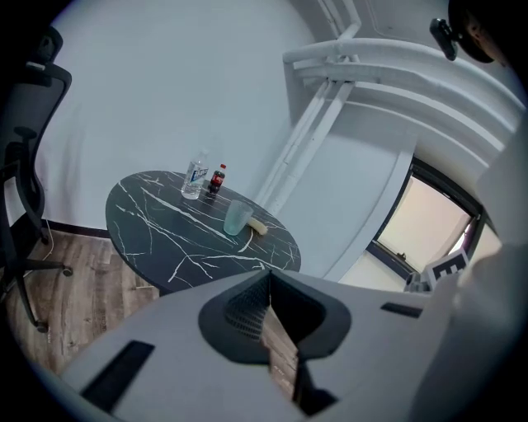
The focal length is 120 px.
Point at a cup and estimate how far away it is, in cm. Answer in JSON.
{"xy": [239, 214], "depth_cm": 36.1}
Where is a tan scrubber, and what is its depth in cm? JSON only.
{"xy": [253, 223], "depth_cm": 50.0}
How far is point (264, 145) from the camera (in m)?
1.11
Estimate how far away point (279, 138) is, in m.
1.16
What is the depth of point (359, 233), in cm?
70.4
